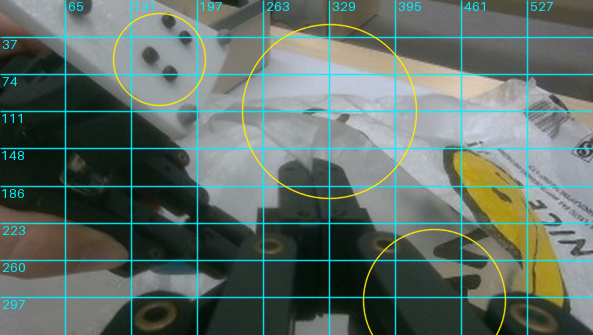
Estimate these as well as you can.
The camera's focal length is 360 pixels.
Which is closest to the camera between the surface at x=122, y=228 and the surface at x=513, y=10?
The surface at x=122, y=228.
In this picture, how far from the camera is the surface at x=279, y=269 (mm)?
Approx. 78 millimetres.
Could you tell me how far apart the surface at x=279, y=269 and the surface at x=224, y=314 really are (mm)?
Approx. 17 millimetres.
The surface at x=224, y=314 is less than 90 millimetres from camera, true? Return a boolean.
True
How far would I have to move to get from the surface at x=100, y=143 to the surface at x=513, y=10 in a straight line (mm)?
Approx. 1667 millimetres.
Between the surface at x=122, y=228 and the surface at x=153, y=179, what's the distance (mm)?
Approx. 47 millimetres.
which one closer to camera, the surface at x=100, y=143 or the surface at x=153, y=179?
The surface at x=100, y=143.
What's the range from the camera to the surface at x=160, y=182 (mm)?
Approx. 158 millimetres.
